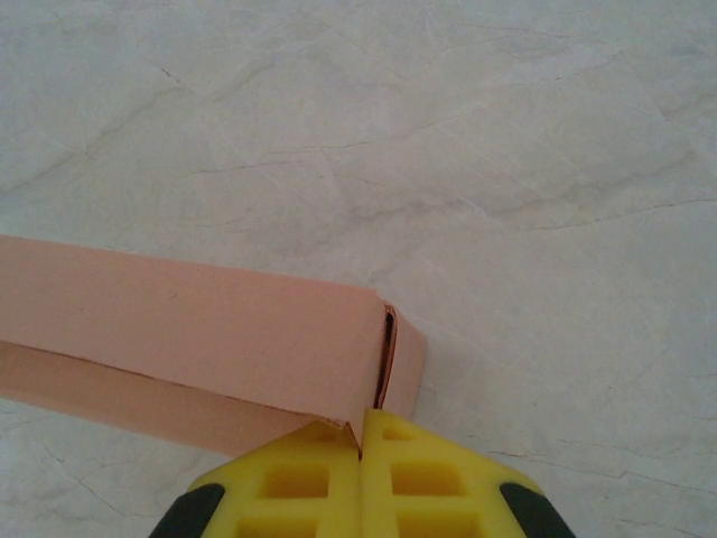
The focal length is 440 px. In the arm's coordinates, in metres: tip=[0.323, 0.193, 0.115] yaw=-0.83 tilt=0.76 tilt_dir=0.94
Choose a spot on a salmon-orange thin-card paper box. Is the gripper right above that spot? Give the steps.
Salmon-orange thin-card paper box: pixel (220, 359)
Going straight down, the gripper lands at: (404, 415)
Offset right in the image ≈ -0.028 m
Offset up in the image ≈ 0.016 m
Image right, in the arm's axes = (cos(yaw), sin(yaw)) = (cos(-0.83), sin(-0.83)) = (0.675, -0.738)
Image up, in the arm's axes = (-sin(yaw), cos(yaw)) = (0.738, 0.675)
Move = offset right * image right + offset up * image up = -0.028 * (0.675, -0.738) + 0.016 * (0.738, 0.675) = (-0.007, 0.031) m
Goal = tip + move = (0.323, 0.193) + (-0.007, 0.031) = (0.316, 0.224) m
Length of the move = sqrt((-0.007)^2 + 0.031^2) = 0.032 m
Lined up (within 0.02 m)? 0.032 >= 0.02, so no
